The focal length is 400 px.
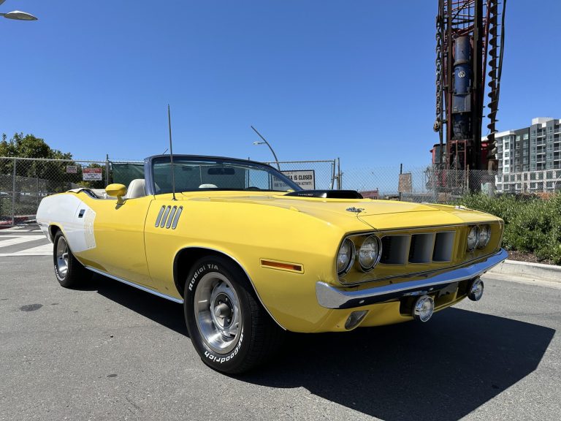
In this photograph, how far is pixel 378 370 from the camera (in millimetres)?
2625

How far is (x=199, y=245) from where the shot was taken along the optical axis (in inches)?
99.7

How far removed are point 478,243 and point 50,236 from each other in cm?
490

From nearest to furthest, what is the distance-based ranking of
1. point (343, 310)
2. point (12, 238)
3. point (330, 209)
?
1. point (343, 310)
2. point (330, 209)
3. point (12, 238)

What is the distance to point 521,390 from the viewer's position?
239 centimetres

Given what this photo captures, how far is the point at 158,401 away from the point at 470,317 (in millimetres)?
2986

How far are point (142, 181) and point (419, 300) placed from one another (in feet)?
8.75

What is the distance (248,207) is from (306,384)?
1142 millimetres

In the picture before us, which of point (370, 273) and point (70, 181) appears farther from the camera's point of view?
point (70, 181)

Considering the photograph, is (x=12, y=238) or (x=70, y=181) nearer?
(x=12, y=238)

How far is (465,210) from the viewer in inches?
121

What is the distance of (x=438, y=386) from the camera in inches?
95.5

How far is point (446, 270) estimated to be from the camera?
2492 mm

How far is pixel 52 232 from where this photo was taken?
497 cm

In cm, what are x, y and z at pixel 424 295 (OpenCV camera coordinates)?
(82, 49, 226)

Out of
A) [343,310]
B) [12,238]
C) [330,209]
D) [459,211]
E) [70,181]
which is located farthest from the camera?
[70,181]

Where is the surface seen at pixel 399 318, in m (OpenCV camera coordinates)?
(0.69, 0.62, 2.29)

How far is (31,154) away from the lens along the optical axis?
32781 millimetres

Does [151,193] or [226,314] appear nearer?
[226,314]

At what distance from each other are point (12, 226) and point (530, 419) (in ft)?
48.4

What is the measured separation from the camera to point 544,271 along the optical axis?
5691 mm

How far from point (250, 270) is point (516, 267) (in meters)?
5.30

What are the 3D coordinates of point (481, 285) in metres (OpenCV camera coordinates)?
(1.43, 0.53, 2.82)
